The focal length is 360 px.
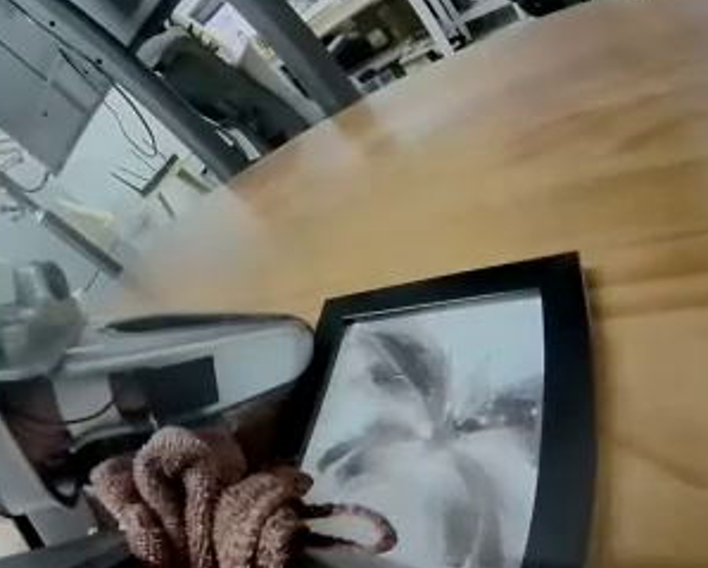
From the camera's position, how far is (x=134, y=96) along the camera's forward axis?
0.440 m

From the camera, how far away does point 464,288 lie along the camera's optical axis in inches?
6.12

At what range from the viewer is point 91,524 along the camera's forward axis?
9.9 centimetres

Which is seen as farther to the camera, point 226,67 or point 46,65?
point 226,67

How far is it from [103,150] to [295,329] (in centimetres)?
218.9

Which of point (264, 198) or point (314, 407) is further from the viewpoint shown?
point (264, 198)

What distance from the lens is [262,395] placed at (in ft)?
0.441

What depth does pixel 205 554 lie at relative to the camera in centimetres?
7.1

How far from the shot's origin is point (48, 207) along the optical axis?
75.3cm

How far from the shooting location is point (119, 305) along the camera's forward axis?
19.74 inches

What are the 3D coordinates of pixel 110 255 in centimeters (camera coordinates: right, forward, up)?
(-67.7, 87.5, 11.0)

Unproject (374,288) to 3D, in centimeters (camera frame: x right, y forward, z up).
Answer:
(1.1, 19.9, -0.2)

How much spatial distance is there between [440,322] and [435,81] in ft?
0.915

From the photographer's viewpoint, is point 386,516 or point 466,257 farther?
point 466,257

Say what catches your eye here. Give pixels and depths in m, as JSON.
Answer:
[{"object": "cloth", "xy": [212, 512], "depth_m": 0.073}]

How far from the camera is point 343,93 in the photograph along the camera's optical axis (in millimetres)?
442

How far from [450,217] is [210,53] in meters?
1.296

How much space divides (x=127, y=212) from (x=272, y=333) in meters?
2.166
